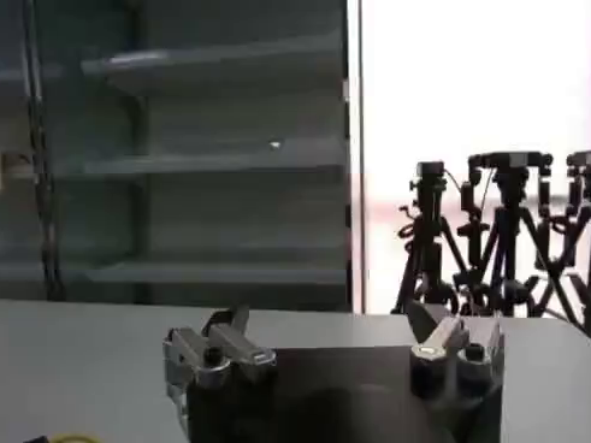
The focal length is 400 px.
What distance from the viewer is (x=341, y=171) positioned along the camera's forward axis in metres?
1.525

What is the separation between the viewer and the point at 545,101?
1.543 metres

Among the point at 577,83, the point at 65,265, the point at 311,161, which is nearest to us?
the point at 311,161

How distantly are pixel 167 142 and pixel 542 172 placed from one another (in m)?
1.430

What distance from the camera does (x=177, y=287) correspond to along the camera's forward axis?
5.558 feet

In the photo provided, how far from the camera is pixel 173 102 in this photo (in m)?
1.693

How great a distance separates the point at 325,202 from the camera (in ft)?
5.099

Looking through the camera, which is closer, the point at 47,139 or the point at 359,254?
the point at 47,139

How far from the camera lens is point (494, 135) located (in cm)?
158.4

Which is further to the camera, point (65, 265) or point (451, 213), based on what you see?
point (451, 213)

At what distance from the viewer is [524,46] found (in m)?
1.538

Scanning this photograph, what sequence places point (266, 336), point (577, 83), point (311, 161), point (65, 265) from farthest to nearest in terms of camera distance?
point (577, 83) → point (65, 265) → point (311, 161) → point (266, 336)

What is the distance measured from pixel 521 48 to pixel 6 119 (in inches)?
88.84

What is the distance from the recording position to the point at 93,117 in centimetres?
147.6

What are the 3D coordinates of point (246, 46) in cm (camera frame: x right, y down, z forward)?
(-14.7, -52.8, 122.3)

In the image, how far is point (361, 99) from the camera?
157.2 centimetres

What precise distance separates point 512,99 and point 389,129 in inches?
20.07

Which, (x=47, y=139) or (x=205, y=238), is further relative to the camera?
(x=205, y=238)

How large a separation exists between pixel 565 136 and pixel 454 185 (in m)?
0.495

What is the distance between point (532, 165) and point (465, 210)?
0.260 meters

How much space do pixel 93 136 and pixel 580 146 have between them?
1.883 metres

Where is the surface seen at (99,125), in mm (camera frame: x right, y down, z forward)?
(-714, -348, 1503)

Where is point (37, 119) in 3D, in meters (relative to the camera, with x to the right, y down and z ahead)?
(-0.786, -0.310, 1.269)
